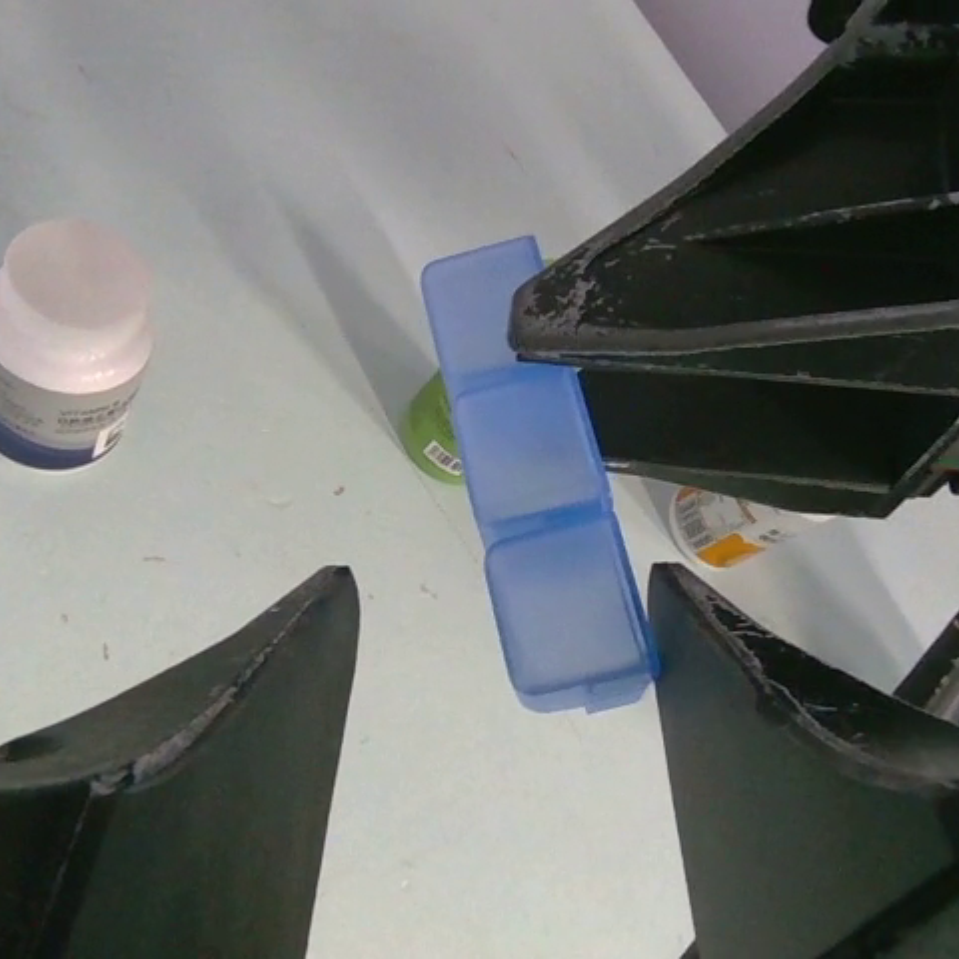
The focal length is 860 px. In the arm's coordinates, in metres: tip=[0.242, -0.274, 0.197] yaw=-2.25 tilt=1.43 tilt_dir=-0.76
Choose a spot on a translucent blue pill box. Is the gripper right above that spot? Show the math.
Translucent blue pill box: pixel (556, 564)
Where the gripper would land: (498, 590)
Gap right in the image ≈ 0.001 m
Gap up in the image ≈ -0.002 m
Image right, in the arm's axes = (cos(yaw), sin(yaw)) = (cos(-2.25), sin(-2.25)) = (-0.628, -0.778)
Image up, in the arm's axes = (-sin(yaw), cos(yaw)) = (0.778, -0.628)
Move = gap right × image right + gap up × image up = 0.001 × (-0.628, -0.778) + (-0.002) × (0.778, -0.628) = (-0.002, 0.000) m
Target = tip + move = (0.242, -0.274) + (-0.002, 0.000) = (0.240, -0.274) m
Length of the move = √((-0.002)² + 0.000²) = 0.002 m
Lined up (within 0.02 m)? 0.002 < 0.02, so yes
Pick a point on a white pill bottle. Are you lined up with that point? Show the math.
White pill bottle: pixel (62, 344)
Where the gripper would land: (498, 590)
Gap right in the image ≈ -0.083 m
Gap up in the image ≈ 0.101 m
Image right, in the arm's axes = (cos(yaw), sin(yaw)) = (cos(-2.25), sin(-2.25)) = (-0.628, -0.778)
Image up, in the arm's axes = (-sin(yaw), cos(yaw)) = (0.778, -0.628)
Move = gap right × image right + gap up × image up = -0.083 × (-0.628, -0.778) + 0.101 × (0.778, -0.628) = (0.131, 0.001) m
Target = tip + move = (0.242, -0.274) + (0.131, 0.001) = (0.373, -0.273) m
Length of the move = √(0.131² + 0.001²) = 0.131 m
Lined up (within 0.02 m)? 0.131 ≥ 0.02, so no
